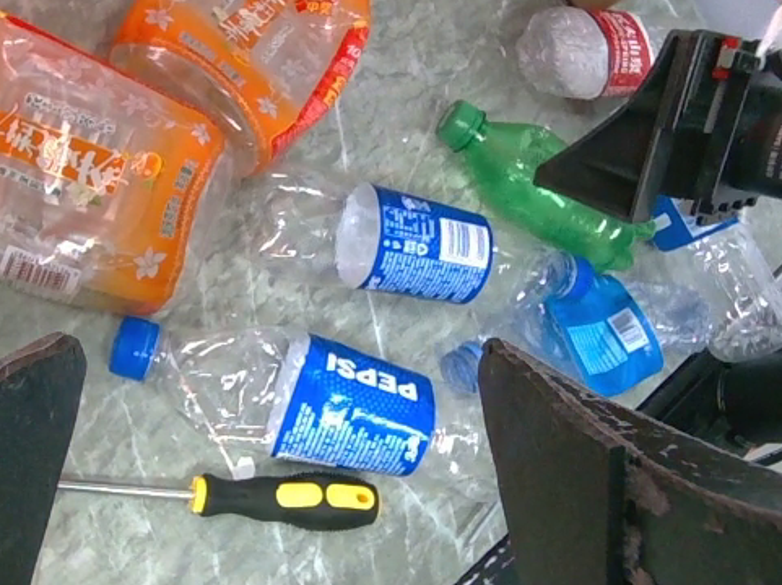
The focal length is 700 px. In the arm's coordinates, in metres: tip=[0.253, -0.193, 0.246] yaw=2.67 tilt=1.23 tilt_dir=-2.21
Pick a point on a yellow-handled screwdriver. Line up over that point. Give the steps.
Yellow-handled screwdriver: pixel (316, 499)
Going straight down, the gripper lands at: (94, 425)
Gap right in the image ≈ 0.109 m
Gap up in the image ≈ -0.034 m
Image right, in the arm's axes = (cos(yaw), sin(yaw)) = (cos(2.67), sin(2.67)) = (-0.891, 0.454)
Image up, in the arm's axes = (-sin(yaw), cos(yaw)) = (-0.454, -0.891)
Move = gap right · image right + gap up · image up = 0.109 · (-0.891, 0.454) + (-0.034) · (-0.454, -0.891) = (-0.082, 0.080) m
Target = tip + move = (0.253, -0.193) + (-0.082, 0.080) = (0.171, -0.113) m
Length of the move = √((-0.082)² + 0.080²) = 0.115 m
Lined up already (within 0.02 m)? 0.115 ≥ 0.02, so no
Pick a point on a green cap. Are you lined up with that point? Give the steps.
Green cap: pixel (464, 117)
Going straight down, the gripper lands at: (94, 425)
Gap right in the image ≈ 0.204 m
Gap up in the image ≈ 0.202 m
Image right, in the arm's axes = (cos(yaw), sin(yaw)) = (cos(2.67), sin(2.67)) = (-0.891, 0.454)
Image up, in the arm's axes = (-sin(yaw), cos(yaw)) = (-0.454, -0.891)
Move = gap right · image right + gap up · image up = 0.204 · (-0.891, 0.454) + 0.202 · (-0.454, -0.891) = (-0.273, -0.087) m
Target = tip + move = (0.253, -0.193) + (-0.273, -0.087) = (-0.020, -0.280) m
Length of the move = √((-0.273)² + (-0.087)²) = 0.287 m
Lined up (within 0.02 m)? 0.287 ≥ 0.02, so no
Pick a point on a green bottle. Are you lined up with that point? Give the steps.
Green bottle: pixel (503, 148)
Going straight down, the gripper lands at: (94, 425)
Gap right in the image ≈ 0.230 m
Gap up in the image ≈ 0.183 m
Image right, in the arm's axes = (cos(yaw), sin(yaw)) = (cos(2.67), sin(2.67)) = (-0.891, 0.454)
Image up, in the arm's axes = (-sin(yaw), cos(yaw)) = (-0.454, -0.891)
Move = gap right · image right + gap up · image up = 0.230 · (-0.891, 0.454) + 0.183 · (-0.454, -0.891) = (-0.288, -0.059) m
Target = tip + move = (0.253, -0.193) + (-0.288, -0.059) = (-0.035, -0.252) m
Length of the move = √((-0.288)² + (-0.059)²) = 0.294 m
Lined up (within 0.02 m)? 0.294 ≥ 0.02, so no
